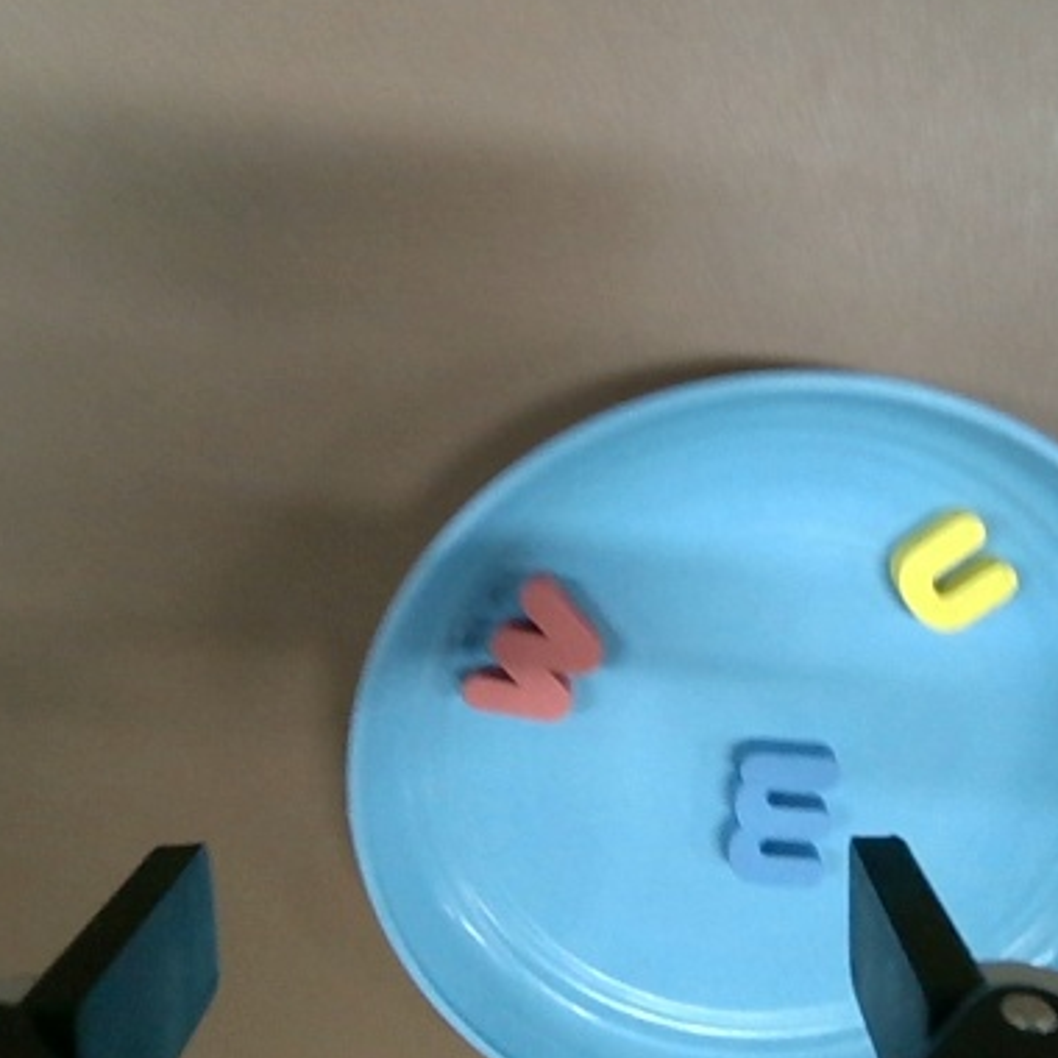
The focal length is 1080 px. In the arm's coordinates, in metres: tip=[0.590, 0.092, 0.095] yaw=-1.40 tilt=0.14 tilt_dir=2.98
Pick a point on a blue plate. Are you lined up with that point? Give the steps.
Blue plate: at (558, 895)
Where the gripper would land: (570, 627)
Error right in the image ≈ -0.006 m
Error up in the image ≈ -0.073 m
Image right, in the arm's axes = (cos(yaw), sin(yaw)) = (cos(-1.40), sin(-1.40)) = (0.170, -0.985)
Image up, in the arm's axes = (-sin(yaw), cos(yaw)) = (0.985, 0.170)
Move = error right × image right + error up × image up = -0.006 × (0.170, -0.985) + (-0.073) × (0.985, 0.170) = (-0.073, -0.007) m
Goal = tip + move = (0.590, 0.092) + (-0.073, -0.007) = (0.517, 0.085) m
Distance to move = √((-0.073)² + (-0.007)²) = 0.073 m
Lined up (within 0.02 m)? 0.073 ≥ 0.02, so no
